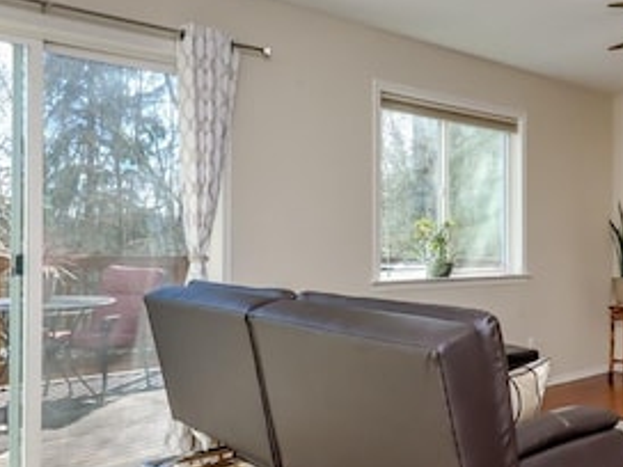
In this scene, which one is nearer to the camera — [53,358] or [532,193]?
[53,358]

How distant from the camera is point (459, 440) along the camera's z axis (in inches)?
62.4

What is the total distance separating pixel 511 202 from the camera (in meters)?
5.20

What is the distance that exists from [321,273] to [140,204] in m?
1.10

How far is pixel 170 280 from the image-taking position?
3.75m

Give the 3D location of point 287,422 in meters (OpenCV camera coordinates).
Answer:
(-0.07, 0.63, 2.27)

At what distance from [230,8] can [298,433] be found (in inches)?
98.9

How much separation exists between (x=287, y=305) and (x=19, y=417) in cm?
178

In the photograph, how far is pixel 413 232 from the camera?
4.70 meters

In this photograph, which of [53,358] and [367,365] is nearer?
[367,365]

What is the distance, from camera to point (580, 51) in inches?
181

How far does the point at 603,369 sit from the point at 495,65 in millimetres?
2908

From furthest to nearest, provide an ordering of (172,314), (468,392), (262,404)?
(172,314)
(262,404)
(468,392)

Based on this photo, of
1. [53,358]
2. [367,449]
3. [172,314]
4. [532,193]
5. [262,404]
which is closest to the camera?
[367,449]

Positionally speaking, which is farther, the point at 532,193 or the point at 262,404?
the point at 532,193

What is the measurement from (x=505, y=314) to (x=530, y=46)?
2.03 metres

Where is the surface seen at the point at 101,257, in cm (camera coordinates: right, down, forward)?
(-100, 12, 356)

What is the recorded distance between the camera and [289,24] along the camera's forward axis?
13.2ft

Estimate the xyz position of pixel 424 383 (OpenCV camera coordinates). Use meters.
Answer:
(0.28, 0.37, 1.60)

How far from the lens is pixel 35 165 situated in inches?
131

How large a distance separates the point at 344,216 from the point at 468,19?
147cm

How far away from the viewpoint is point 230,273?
3744 mm

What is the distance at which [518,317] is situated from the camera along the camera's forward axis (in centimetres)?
511
